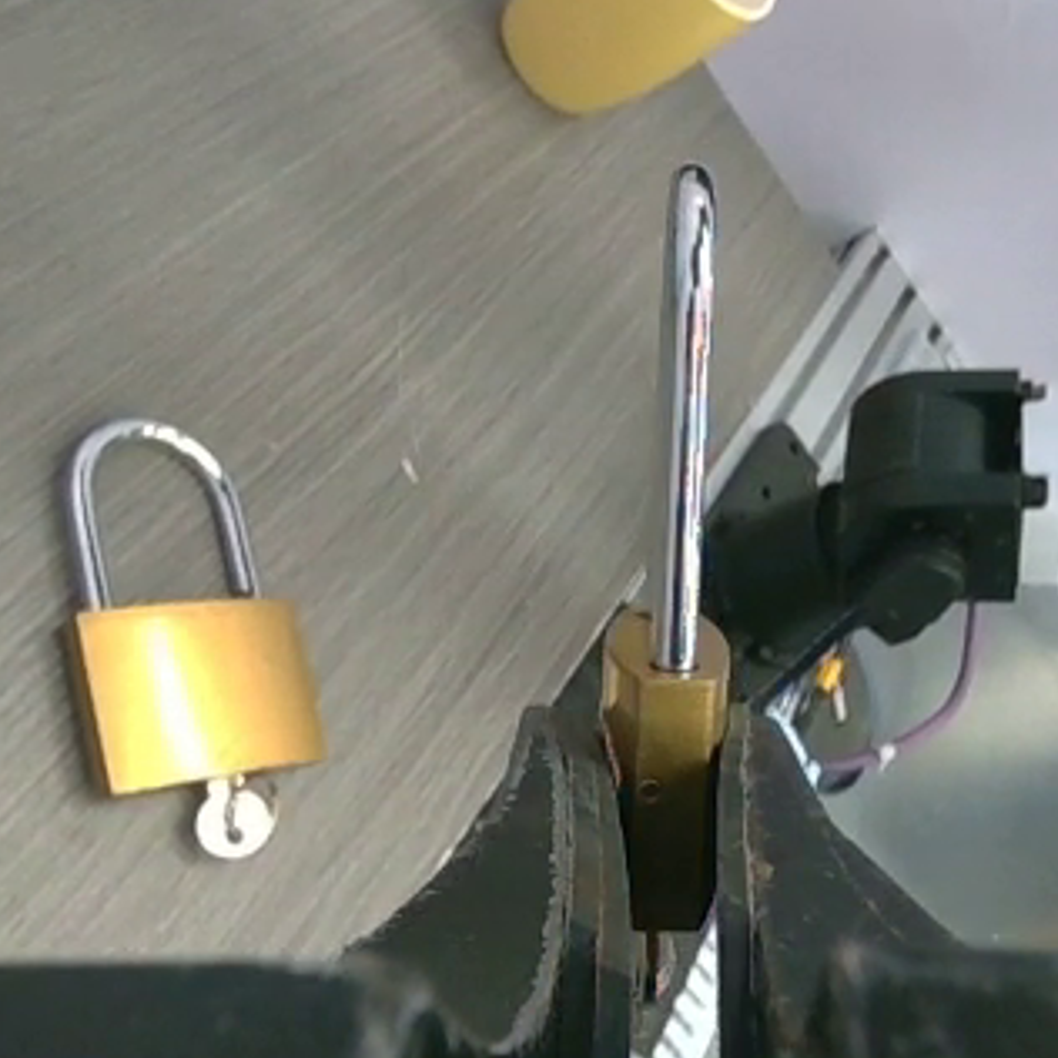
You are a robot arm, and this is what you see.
how far away is the silver key seen at (239, 815) from the camera in this shot
Answer: I'd estimate 366 mm.
Does the smaller long-shackled brass padlock seen at (195, 691) fit in 83 mm of space side to side?
Answer: Yes.
From the image, estimate how long the smaller long-shackled brass padlock seen at (195, 691) really is.
Answer: Around 131 mm, longest side.
What's the length of the vector from the silver key seen at (239, 815) to the smaller long-shackled brass padlock seen at (195, 691)?
Answer: I'd say 37 mm.
